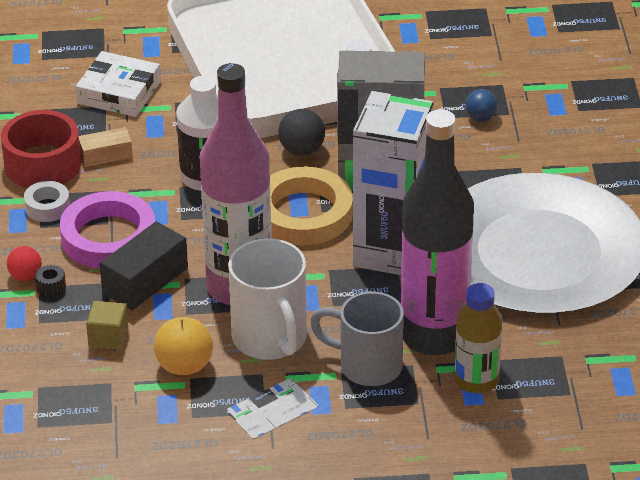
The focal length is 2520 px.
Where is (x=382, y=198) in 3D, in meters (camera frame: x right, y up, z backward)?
(0.070, 0.046, -2.808)

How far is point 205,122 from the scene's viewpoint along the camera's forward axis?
293.2 cm

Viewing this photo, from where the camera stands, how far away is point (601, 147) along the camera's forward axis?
3.049 m

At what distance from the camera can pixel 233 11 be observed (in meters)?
3.266

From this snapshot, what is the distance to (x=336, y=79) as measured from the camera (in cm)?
315.3

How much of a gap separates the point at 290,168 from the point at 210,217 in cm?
24.0

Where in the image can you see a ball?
[23,263]

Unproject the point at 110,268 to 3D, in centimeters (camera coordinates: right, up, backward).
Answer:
(-23.5, -3.2, -281.7)

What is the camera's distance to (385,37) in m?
3.170

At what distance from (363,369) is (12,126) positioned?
579 millimetres

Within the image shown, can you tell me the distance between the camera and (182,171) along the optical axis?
117.90 inches

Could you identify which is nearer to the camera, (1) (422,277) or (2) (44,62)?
(1) (422,277)

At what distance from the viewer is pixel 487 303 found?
2657 mm

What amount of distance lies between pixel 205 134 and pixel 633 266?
1.704 feet

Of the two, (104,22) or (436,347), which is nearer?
(436,347)

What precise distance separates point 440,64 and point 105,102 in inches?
16.81

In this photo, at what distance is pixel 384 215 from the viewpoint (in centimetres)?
282.4

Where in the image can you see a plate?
[552, 242]

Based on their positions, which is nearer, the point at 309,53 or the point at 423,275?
the point at 423,275
